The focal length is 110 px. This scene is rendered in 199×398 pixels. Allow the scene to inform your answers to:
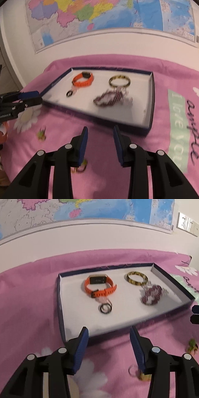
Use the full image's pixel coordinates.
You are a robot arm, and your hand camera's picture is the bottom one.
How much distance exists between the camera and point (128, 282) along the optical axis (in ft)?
0.925

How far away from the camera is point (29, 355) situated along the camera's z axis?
0.218ft

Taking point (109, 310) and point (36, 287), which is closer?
point (109, 310)

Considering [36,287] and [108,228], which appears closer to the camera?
[36,287]

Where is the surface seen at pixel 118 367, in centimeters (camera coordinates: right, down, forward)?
(2.5, 9.8, 13.3)

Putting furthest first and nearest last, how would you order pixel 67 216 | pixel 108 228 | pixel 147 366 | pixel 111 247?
1. pixel 111 247
2. pixel 108 228
3. pixel 67 216
4. pixel 147 366

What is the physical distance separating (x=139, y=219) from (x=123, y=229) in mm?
80

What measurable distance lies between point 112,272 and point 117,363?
0.233m

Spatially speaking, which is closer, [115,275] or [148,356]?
[148,356]

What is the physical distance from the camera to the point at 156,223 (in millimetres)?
334

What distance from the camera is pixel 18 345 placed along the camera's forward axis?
0.147 meters

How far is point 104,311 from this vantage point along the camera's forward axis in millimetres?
210

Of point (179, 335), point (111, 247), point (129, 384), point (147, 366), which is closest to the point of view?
point (147, 366)

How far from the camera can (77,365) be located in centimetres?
7.1

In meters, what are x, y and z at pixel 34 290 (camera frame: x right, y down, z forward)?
(-0.171, -0.021, 0.257)

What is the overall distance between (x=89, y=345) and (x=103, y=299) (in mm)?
102

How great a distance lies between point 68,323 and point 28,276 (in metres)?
0.247

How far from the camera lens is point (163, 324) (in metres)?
0.186

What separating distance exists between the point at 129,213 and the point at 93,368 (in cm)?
43.9

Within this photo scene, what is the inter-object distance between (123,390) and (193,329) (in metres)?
0.193

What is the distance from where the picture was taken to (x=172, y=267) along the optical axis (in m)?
0.383

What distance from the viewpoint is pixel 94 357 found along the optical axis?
14.6cm

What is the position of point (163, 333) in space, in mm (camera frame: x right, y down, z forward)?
(116, 64, 172)
